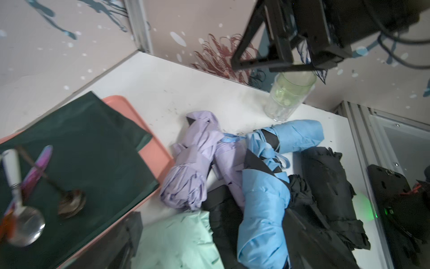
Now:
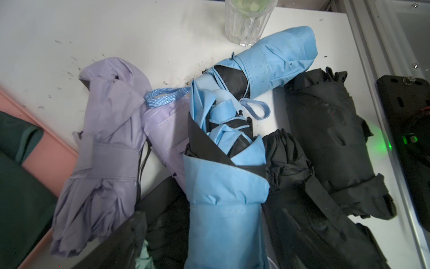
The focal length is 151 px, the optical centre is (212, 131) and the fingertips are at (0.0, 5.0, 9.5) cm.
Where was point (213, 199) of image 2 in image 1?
[264, 189]
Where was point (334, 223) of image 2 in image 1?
[326, 231]
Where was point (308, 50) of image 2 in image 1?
[318, 135]
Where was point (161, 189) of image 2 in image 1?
[219, 190]
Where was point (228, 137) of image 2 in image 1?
[273, 164]
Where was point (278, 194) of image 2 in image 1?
[293, 208]
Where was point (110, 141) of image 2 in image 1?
[201, 153]
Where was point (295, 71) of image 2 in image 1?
[309, 144]
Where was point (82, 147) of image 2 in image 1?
[191, 151]
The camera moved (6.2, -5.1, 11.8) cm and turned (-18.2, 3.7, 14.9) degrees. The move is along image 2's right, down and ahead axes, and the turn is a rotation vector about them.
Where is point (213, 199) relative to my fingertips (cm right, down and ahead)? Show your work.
In image 1: (264, 189)
Lens distortion: small
With the camera's turn undone = (264, 189) rotated by (18.2, -3.7, -14.9) degrees = (257, 126)
Shift in y = 126 - 199 = -73 px
Pixels from centre = 126 - 131 = -5 px
Depth = (focal length · move down - pixels from centre · move ahead) / shift = (151 · (-5.1) - (-5) · 11.8) / (-73) = (-770.1 - (-59)) / (-73) = -711.1 / (-73) = 9.7 cm
Right of the camera ≈ 0.1 cm
Down from the camera ≈ 4.1 cm
Offset = (right, down, depth) - fingertips = (0.1, 4.1, 9.7) - (0.0, 5.0, 9.5) = (0.1, -0.9, 0.2) cm
If I closed now, would that point be between the fingertips? maybe
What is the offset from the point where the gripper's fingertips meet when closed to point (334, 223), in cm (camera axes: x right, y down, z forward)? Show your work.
In image 1: (326, 231)
Lens distortion: small
With the camera's turn undone = (326, 231) rotated by (18.2, -3.7, -14.9) degrees = (313, 145)
Shift in y = 145 - 223 = -78 px
Pixels from centre = 145 - 131 = 14 px
Depth = (focal length · move down - pixels from centre · move ahead) / shift = (151 · (-5.1) - 14 · 11.8) / (-78) = (-770.1 - 165.2) / (-78) = -935.3 / (-78) = 12.0 cm
Right of the camera ≈ 9.8 cm
Down from the camera ≈ 6.9 cm
Offset = (right, down, depth) - fingertips = (9.8, 6.9, 12.0) - (0.0, 5.0, 9.5) = (9.8, 1.9, 2.5) cm
If I closed now, would that point be between the fingertips? no
